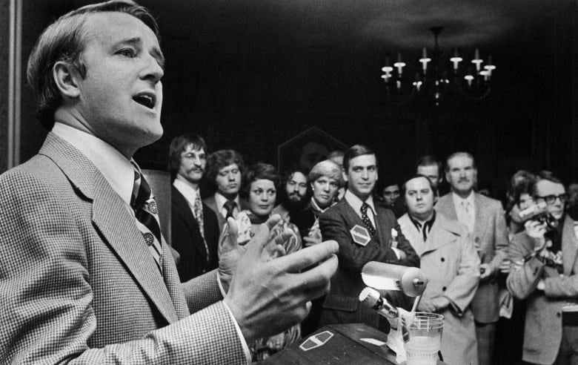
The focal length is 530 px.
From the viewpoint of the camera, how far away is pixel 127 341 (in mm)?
1079

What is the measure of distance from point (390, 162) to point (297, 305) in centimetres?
260

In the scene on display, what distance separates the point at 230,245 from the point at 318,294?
71 centimetres

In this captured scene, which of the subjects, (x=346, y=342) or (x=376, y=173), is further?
(x=376, y=173)

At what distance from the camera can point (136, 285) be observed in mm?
1142

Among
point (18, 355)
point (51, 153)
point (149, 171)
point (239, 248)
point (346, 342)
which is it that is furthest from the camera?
point (149, 171)

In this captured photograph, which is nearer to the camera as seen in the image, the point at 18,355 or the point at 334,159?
the point at 18,355

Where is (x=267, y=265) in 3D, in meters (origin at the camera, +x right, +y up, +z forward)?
(-0.04, -0.15, 0.97)

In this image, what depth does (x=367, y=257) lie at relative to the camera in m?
3.22

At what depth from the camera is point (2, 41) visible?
240 centimetres

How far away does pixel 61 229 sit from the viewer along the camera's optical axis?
39.6 inches

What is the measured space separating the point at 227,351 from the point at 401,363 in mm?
1087

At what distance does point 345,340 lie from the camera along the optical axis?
7.64ft

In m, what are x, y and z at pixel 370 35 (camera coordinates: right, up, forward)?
(0.53, 0.95, 3.45)

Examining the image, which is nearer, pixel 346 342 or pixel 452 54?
pixel 346 342

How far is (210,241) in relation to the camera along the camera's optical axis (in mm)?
3170

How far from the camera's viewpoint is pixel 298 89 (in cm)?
339

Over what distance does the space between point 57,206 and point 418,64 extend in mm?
2902

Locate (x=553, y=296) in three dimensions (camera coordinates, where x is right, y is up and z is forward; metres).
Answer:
(1.69, -0.73, 3.39)

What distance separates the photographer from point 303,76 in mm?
3396

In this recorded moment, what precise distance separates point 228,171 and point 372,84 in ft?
3.63

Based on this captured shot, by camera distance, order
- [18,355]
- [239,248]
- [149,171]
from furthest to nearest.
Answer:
[149,171] > [239,248] > [18,355]

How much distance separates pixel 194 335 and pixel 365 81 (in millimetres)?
2761
